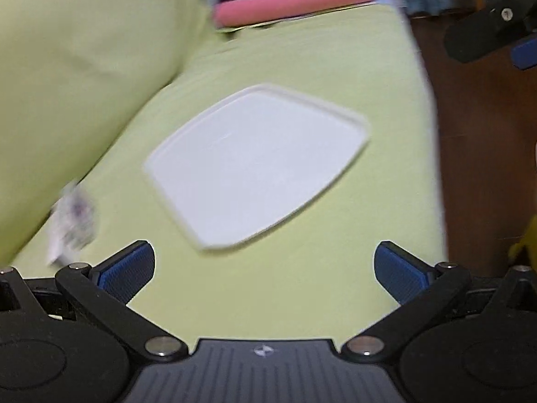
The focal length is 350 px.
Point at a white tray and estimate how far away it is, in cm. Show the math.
Location: (258, 155)
Endpoints: (172, 213), (334, 104)
Span in pixels = √((334 − 172)² + (213 − 104)²) = 195 px
True span ≈ 24.1 cm
Distance = focal length × true span ÷ span in pixels = 350 × 24.1 ÷ 195 = 43.3 cm
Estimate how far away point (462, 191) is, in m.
0.782
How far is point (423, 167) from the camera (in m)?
0.338
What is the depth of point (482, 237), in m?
0.660
